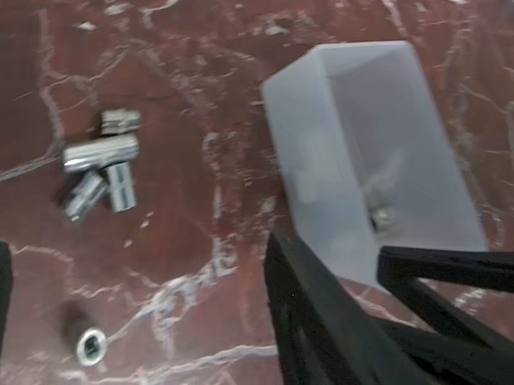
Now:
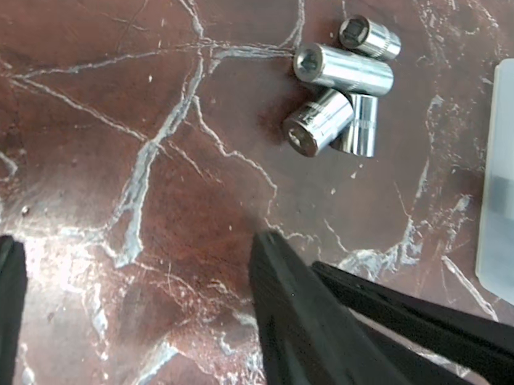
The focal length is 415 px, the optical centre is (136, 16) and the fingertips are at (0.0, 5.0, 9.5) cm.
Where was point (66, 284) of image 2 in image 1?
out of view
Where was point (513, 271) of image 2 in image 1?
[327, 245]
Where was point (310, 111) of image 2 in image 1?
[70, 194]
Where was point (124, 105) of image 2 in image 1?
out of view
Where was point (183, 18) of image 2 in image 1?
out of view
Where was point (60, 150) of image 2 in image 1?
out of view
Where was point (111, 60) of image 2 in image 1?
out of view
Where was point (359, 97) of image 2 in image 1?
[114, 167]
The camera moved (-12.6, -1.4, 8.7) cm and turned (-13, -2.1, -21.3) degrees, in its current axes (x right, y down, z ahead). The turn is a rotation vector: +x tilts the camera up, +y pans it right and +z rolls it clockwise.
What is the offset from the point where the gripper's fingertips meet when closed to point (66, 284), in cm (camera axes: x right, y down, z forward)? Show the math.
Same point in image 1: out of view, so can't triangulate
Depth ≈ 13.8 cm
Right of the camera ≈ -2.3 cm
Down from the camera ≈ 8.4 cm
Offset = (right, down, depth) - fingertips = (-2.3, 8.4, 13.8) - (0.0, 5.0, 9.5) = (-2.3, 3.4, 4.3) cm
Would closing now pinch that exact spot? no
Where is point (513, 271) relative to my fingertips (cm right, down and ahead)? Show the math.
Same point in image 1: (327, 245)
Lens distortion: small
Without the rotation = (327, 245) rotated by (13, 2.1, 21.3) degrees = (252, 187)
Parallax in x = 252 - 513 = -261 px
Pixels from centre = 252 - 136 = 116 px
Depth = (focal length · move right - pixels from centre · move ahead) / parallax = (415 · (-12.6) - 116 · 8.7) / (-261) = (-5229 - 1009.2) / (-261) = -6238.2 / (-261) = 23.9 cm
Right of the camera ≈ 21.8 cm
Down from the camera ≈ 13.9 cm
Offset = (right, down, depth) - fingertips = (21.8, 13.9, 23.9) - (0.0, 5.0, 9.5) = (21.8, 8.9, 14.4) cm
Would closing now pinch that exact spot? no
